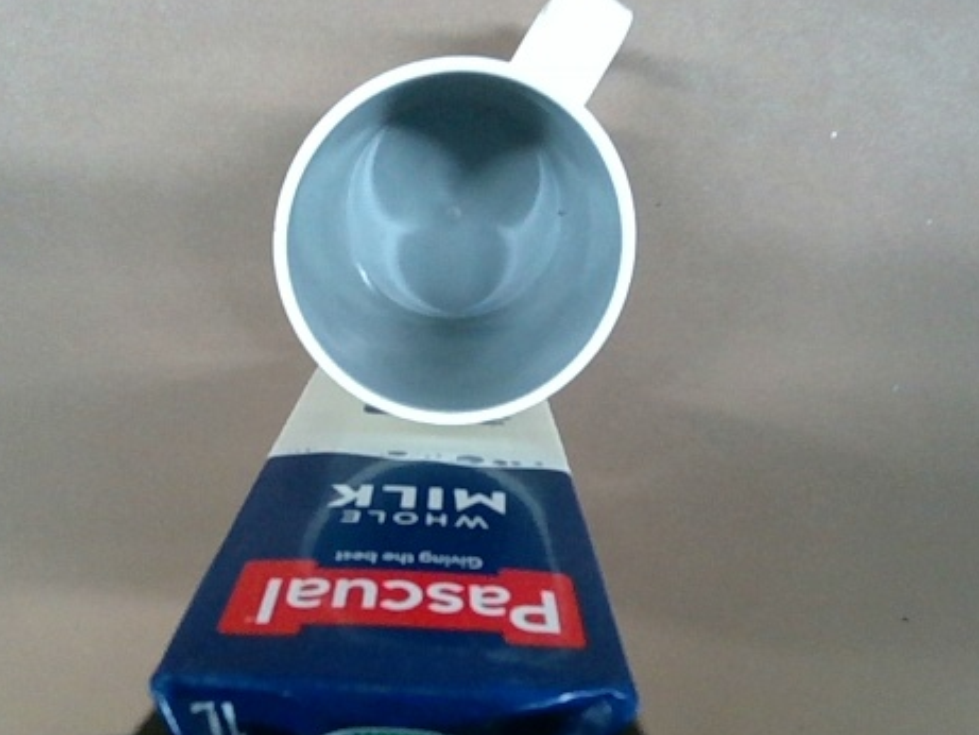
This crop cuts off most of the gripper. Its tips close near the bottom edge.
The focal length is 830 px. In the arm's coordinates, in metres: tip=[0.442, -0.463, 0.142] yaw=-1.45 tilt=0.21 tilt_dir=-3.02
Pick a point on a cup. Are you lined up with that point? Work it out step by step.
Cup: pixel (455, 226)
Where the gripper would land: (425, 463)
Offset right in the picture ~ 0.013 m
Offset up in the picture ~ 0.085 m
Picture right, in the arm's axes = (cos(yaw), sin(yaw)) = (cos(-1.45), sin(-1.45)) = (0.121, -0.993)
Picture up, in the arm's axes = (-sin(yaw), cos(yaw)) = (0.993, 0.121)
Move = offset right * picture right + offset up * picture up = 0.013 * (0.121, -0.993) + 0.085 * (0.993, 0.121) = (0.086, -0.003) m
Target = tip + move = (0.442, -0.463) + (0.086, -0.003) = (0.528, -0.466) m
Length of the move = sqrt(0.086**2 + (-0.003)**2) = 0.086 m
Lined up (within 0.02 m)? 0.086 >= 0.02, so no
